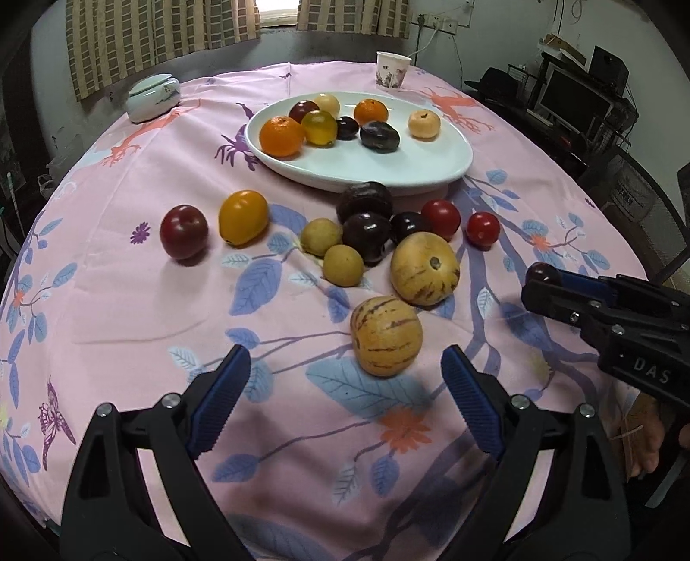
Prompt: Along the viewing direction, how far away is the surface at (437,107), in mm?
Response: 396

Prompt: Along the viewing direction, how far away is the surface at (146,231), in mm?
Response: 194

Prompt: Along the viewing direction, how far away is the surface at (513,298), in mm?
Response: 178

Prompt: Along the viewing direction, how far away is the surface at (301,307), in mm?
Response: 163

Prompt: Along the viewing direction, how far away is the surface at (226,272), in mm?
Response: 176

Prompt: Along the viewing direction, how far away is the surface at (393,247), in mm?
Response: 196

